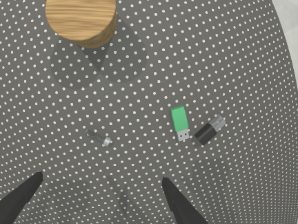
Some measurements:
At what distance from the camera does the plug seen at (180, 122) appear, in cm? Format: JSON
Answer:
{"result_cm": 20.2}
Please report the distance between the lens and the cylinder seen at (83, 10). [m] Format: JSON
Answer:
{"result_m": 0.112}
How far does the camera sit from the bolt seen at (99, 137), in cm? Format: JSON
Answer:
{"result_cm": 19.4}
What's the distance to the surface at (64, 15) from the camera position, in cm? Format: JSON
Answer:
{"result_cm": 11.0}
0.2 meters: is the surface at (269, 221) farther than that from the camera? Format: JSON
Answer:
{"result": true}
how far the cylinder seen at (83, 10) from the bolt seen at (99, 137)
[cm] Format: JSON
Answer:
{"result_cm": 12.4}
